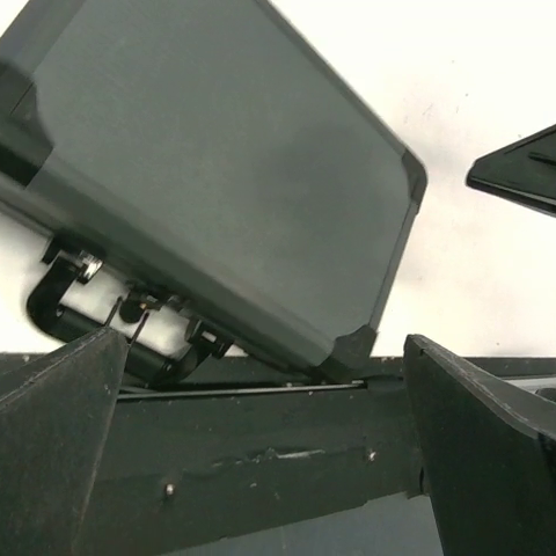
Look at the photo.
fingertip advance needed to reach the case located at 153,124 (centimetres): 17.7
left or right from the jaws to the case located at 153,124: left
